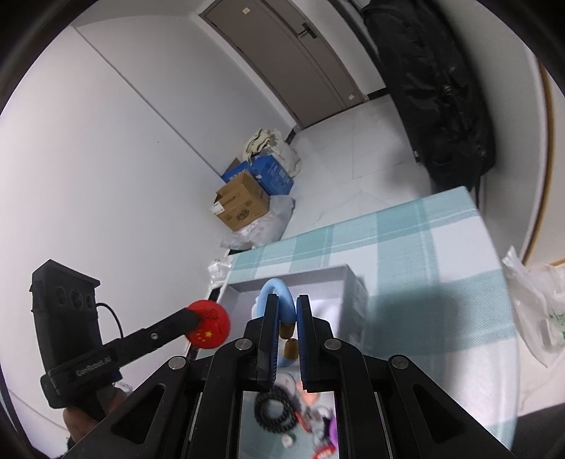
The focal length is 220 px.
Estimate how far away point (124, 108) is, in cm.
78.7
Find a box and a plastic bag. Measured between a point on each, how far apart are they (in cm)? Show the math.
Box: at (242, 201), depth ~ 113.7 cm
Plastic bag: at (267, 230), depth ~ 112.6 cm
Gap across the image ~ 21.0 cm
Depth gap = 113.7 - 112.6 = 1.1 cm
Total distance = sqrt(gap across the image**2 + depth gap**2) = sqrt(21.0**2 + 1.1**2) = 21.0 cm
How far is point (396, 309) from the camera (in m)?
0.198
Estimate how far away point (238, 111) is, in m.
1.625
